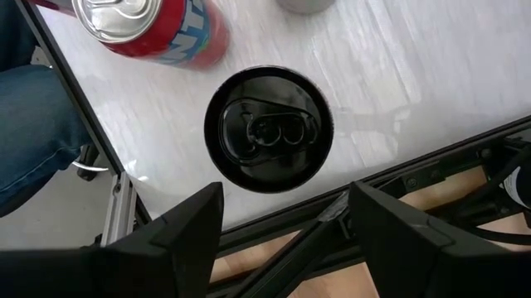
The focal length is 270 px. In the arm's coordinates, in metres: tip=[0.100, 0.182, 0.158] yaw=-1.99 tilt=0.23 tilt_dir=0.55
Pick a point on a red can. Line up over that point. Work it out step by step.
Red can: at (170, 32)
Going straight down, the gripper lands at: (292, 188)
Error right in the picture ≈ -0.076 m
Error up in the picture ≈ 0.072 m
Picture right, in the arm's axes = (cos(yaw), sin(yaw)) = (cos(-1.99), sin(-1.99)) = (-0.407, -0.913)
Picture up, in the arm's axes = (-sin(yaw), cos(yaw)) = (0.913, -0.407)
Move = error right * picture right + error up * picture up = -0.076 * (-0.407, -0.913) + 0.072 * (0.913, -0.407) = (0.097, 0.040) m
New position = tip + move = (0.100, 0.182) + (0.097, 0.040) = (0.197, 0.222) m
Distance to move = sqrt(0.097^2 + 0.040^2) = 0.105 m
Lined up before moving (within 0.02 m)? 0.105 >= 0.02, so no
